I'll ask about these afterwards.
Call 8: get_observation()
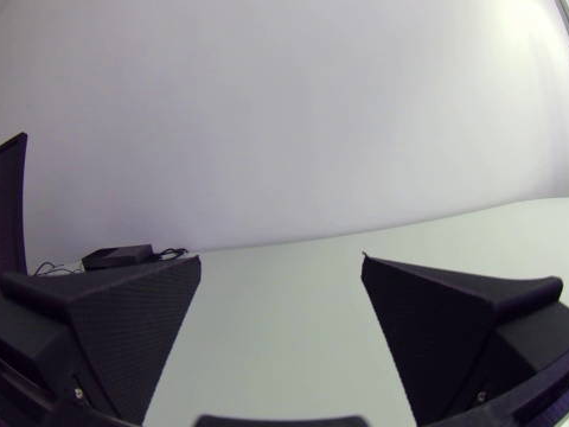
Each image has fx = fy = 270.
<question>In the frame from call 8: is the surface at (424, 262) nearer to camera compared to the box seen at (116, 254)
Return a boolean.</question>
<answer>true</answer>
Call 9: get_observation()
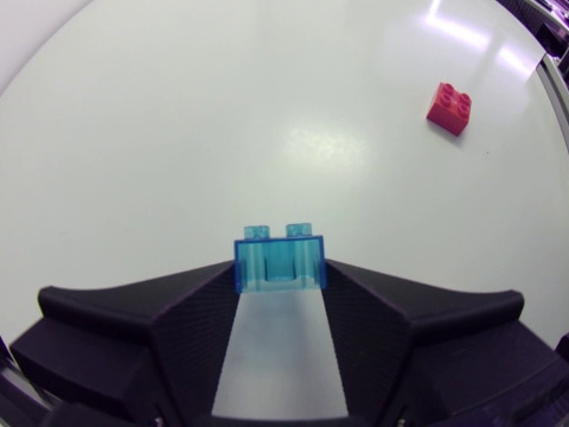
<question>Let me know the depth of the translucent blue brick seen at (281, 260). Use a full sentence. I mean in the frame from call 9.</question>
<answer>The scene depth at the translucent blue brick seen at (281, 260) is 9.1 cm.</answer>
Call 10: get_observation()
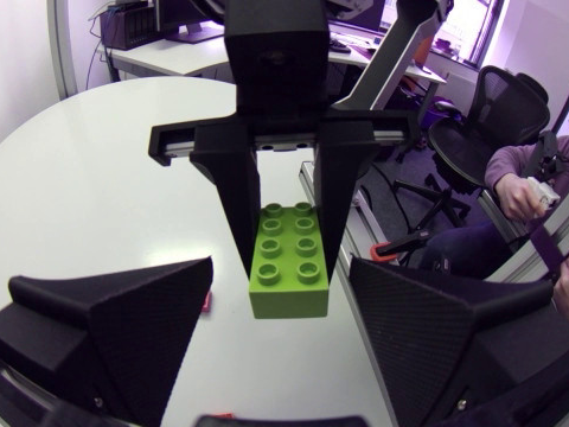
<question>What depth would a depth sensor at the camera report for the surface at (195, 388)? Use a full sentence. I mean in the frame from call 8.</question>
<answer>The scene depth at the surface at (195, 388) is 27.5 cm.</answer>
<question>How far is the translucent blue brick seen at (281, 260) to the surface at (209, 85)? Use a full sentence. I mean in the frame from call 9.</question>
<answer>A straight line from the translucent blue brick seen at (281, 260) to the surface at (209, 85) would be 16.9 cm long.</answer>
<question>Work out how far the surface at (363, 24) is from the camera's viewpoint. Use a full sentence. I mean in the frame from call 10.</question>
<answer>The estimated depth of the surface at (363, 24) from the camera is 141.0 cm.</answer>
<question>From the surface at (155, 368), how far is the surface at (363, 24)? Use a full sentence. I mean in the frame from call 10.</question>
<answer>From the surface at (155, 368) to the surface at (363, 24) it is 194.7 cm.</answer>
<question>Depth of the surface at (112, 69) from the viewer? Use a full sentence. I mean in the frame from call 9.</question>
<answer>The surface at (112, 69) is at a depth of 21.6 cm.</answer>
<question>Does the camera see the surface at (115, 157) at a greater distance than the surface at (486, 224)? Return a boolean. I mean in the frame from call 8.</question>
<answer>true</answer>
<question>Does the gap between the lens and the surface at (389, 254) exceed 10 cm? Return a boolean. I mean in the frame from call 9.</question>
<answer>true</answer>
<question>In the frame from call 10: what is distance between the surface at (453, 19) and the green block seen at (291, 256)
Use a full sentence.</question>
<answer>Measured point to point, the surface at (453, 19) and the green block seen at (291, 256) are 340.2 cm apart.</answer>
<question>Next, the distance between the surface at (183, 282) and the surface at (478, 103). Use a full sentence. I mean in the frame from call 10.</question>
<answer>The distance from the surface at (183, 282) to the surface at (478, 103) is 179.6 cm.</answer>
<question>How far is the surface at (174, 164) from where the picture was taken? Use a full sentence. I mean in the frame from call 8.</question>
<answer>From the lens, the surface at (174, 164) is about 77.6 cm away.</answer>
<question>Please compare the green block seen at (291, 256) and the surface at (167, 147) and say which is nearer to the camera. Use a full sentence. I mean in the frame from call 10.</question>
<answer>In the depth comparison of the green block seen at (291, 256) and the surface at (167, 147), the closer one is the green block seen at (291, 256).</answer>
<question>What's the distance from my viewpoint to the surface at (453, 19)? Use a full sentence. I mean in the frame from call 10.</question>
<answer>The picture puts the surface at (453, 19) at a depth of 196.4 cm.</answer>
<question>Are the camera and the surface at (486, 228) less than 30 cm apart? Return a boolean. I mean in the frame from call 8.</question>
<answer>false</answer>
